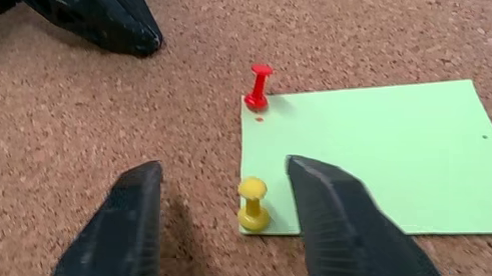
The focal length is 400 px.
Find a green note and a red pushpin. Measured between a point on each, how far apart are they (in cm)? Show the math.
Green note: pixel (369, 159), depth ~ 11.0 cm
Red pushpin: pixel (258, 86), depth ~ 12.3 cm
Difference across the image ~ 3.6 cm
Depth difference = 12.3 - 11.0 = 1.3 cm
Distance = sqrt(difference across the image**2 + depth difference**2) = sqrt(3.6**2 + 1.3**2) = 3.8 cm
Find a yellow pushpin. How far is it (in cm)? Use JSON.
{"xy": [252, 203], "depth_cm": 9.5}
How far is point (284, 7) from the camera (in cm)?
16.3
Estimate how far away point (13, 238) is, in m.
0.11
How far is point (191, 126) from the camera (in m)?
0.13
